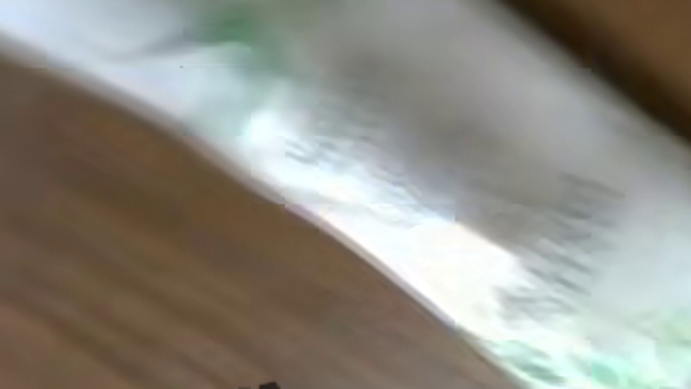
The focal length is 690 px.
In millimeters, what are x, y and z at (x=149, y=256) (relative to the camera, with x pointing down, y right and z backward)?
(14, -44, -167)

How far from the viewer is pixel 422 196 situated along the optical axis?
157 millimetres

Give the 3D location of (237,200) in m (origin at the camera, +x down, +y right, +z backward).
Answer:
(0.001, -0.024, -0.161)

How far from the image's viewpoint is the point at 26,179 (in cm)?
16.2

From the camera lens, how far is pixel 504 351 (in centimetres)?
17.1

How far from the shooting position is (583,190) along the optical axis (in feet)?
0.512

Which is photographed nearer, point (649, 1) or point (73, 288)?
point (649, 1)

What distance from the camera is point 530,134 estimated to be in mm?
153

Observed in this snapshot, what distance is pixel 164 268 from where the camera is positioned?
16.8cm

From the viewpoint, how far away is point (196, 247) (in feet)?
0.543

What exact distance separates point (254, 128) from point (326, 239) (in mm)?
31

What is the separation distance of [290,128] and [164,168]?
0.097 ft

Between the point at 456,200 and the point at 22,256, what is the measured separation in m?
0.099

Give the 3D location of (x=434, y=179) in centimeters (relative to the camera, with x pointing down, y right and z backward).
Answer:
(-0.3, 2.1, -15.6)

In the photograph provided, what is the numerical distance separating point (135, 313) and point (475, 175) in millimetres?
86

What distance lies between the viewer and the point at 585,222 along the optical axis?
0.158 meters

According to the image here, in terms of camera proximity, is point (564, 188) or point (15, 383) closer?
point (564, 188)

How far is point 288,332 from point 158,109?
0.060m

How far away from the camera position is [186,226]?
0.164m

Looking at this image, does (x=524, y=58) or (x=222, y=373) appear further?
(x=222, y=373)

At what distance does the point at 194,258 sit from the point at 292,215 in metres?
0.025
